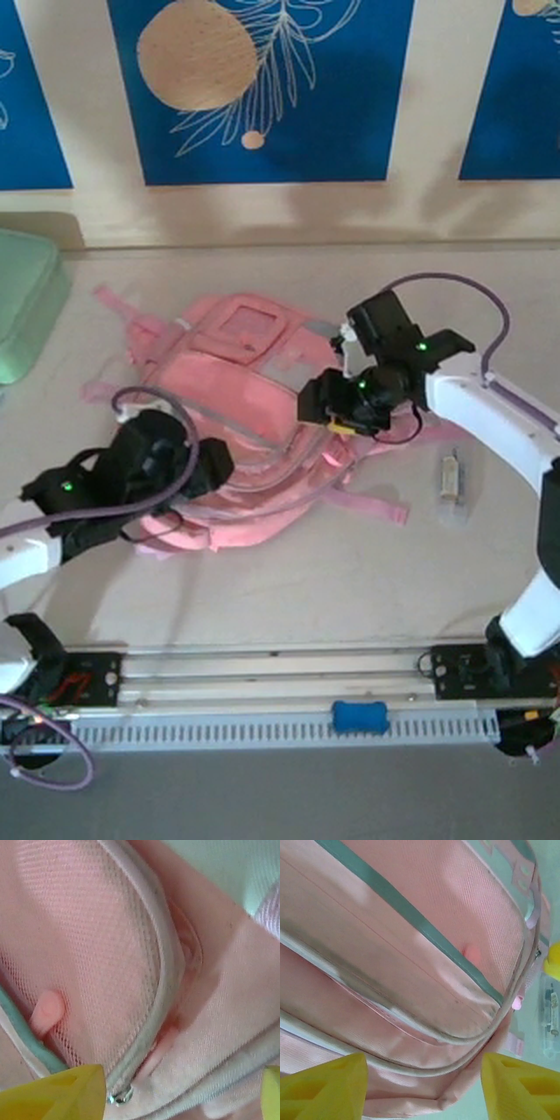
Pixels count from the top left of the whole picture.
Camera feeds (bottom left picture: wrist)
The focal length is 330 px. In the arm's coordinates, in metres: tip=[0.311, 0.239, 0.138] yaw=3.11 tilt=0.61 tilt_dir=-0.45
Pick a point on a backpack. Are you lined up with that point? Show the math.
Backpack: at (264, 972)
Spot straight below the gripper: (218, 1049)
Error right in the picture ≈ 0.014 m
Error up in the picture ≈ 0.029 m
Picture right, in the arm's axes = (cos(yaw), sin(yaw)) = (cos(3.11), sin(3.11)) = (-1.000, 0.032)
Picture up, in the arm's axes = (-sin(yaw), cos(yaw)) = (-0.032, -1.000)
Move = error right × picture right + error up × picture up = 0.014 × (-1.000, 0.032) + 0.029 × (-0.032, -1.000) = (-0.015, -0.029) m
New position = tip + move = (0.311, 0.239) + (-0.015, -0.029) = (0.296, 0.210) m
Distance to move = √((-0.015)² + (-0.029)²) = 0.033 m
Lined up (within 0.02 m)? 0.033 ≥ 0.02, so no
